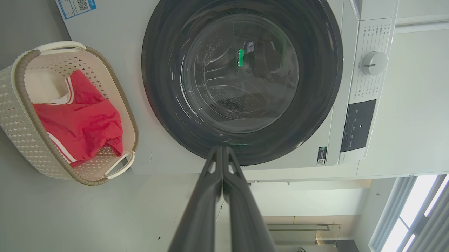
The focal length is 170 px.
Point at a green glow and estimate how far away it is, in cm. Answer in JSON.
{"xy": [240, 51], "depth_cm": 44.4}
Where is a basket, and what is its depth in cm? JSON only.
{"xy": [47, 64], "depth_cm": 32.6}
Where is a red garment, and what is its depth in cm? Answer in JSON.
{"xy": [80, 116], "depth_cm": 38.2}
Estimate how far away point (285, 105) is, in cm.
45.2
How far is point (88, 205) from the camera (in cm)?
47.5
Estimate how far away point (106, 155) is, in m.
0.459
